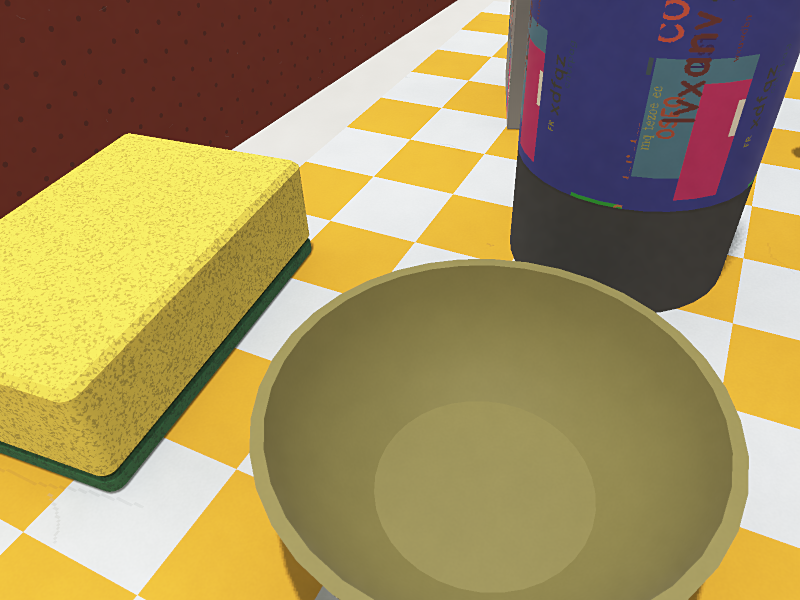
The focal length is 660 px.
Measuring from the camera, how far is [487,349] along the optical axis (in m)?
0.19

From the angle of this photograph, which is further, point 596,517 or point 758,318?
point 758,318

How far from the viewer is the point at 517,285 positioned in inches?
7.27

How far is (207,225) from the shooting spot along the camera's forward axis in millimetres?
199

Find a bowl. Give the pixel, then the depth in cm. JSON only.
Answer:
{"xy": [497, 441], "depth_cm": 17.7}

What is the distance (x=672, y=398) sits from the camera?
159mm

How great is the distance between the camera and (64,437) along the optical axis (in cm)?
16.1

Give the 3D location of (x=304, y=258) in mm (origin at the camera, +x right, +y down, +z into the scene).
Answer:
(-35, -15, 246)

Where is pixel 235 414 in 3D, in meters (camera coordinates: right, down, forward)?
(-0.048, 0.033, 0.192)

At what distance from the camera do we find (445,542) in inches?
6.12

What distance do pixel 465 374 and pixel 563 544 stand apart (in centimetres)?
5.4

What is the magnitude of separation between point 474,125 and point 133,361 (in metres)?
0.22

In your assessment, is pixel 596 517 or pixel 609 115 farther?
pixel 609 115

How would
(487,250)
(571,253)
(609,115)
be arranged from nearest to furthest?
(609,115)
(571,253)
(487,250)

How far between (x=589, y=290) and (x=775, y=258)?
106 millimetres

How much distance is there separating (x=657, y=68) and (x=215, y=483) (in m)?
0.16

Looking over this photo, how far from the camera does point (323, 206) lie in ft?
0.90

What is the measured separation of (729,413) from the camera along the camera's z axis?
5.59 inches
